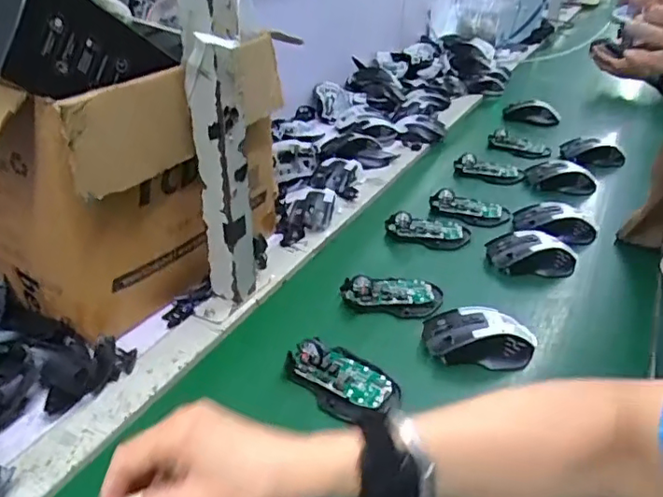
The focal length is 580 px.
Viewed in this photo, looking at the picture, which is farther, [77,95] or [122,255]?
[122,255]

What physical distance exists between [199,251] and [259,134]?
16.5cm

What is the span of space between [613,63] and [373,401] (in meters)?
1.323

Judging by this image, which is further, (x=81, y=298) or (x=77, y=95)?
(x=81, y=298)

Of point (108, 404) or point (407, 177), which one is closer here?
point (108, 404)

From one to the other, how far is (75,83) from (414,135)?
73.9 centimetres

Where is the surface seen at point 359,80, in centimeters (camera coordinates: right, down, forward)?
(6.6, -38.9, 134.2)

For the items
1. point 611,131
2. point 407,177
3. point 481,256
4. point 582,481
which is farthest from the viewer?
point 611,131

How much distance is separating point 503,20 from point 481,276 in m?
1.330

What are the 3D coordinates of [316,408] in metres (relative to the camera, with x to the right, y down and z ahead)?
(-0.014, 0.145, 0.524)

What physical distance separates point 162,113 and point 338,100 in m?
0.758

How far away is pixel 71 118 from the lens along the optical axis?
0.472 meters

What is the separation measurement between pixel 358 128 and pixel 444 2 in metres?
0.895

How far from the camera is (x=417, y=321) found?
62.9 cm

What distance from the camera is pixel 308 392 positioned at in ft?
1.768

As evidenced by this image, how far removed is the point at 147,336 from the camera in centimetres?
60.8

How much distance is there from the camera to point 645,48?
591 millimetres

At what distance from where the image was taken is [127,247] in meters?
0.572

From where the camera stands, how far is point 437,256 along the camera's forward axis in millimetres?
754

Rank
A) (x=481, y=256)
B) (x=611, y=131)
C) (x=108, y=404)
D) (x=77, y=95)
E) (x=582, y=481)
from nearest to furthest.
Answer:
1. (x=582, y=481)
2. (x=77, y=95)
3. (x=108, y=404)
4. (x=481, y=256)
5. (x=611, y=131)

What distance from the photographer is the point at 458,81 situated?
142.0 cm

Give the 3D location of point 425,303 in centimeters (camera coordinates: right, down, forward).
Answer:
(10.7, 6.3, 66.2)

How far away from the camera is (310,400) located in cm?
53.2
